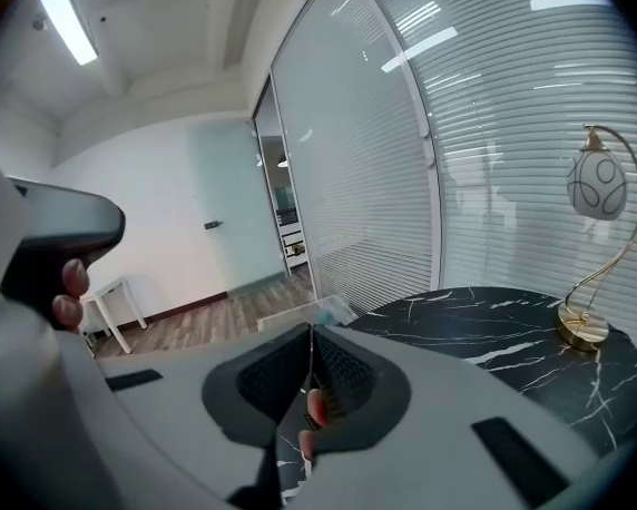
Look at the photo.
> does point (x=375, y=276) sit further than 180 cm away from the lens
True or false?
false
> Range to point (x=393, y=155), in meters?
Close to 0.554 m.
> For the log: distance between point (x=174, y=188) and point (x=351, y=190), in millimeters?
roughly 2045 mm
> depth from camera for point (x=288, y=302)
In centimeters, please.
Approximately 187.8 cm.
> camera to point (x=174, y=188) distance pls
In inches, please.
The depth is 59.9 in.
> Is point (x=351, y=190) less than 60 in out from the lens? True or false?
true
